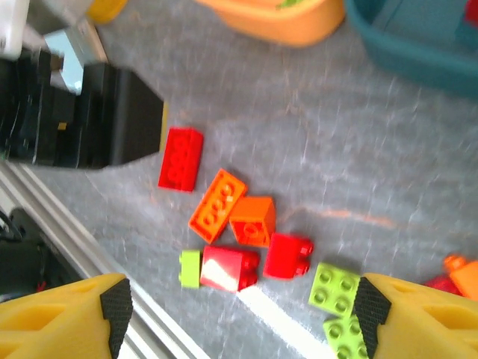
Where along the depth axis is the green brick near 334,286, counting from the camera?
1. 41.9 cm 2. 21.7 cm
2.
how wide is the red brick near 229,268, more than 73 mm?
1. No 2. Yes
1.
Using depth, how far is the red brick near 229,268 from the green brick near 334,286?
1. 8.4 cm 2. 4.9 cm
1.
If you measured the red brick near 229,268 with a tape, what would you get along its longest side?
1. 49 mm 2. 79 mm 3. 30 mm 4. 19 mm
1.
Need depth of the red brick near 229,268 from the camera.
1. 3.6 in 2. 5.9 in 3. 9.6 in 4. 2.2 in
3.
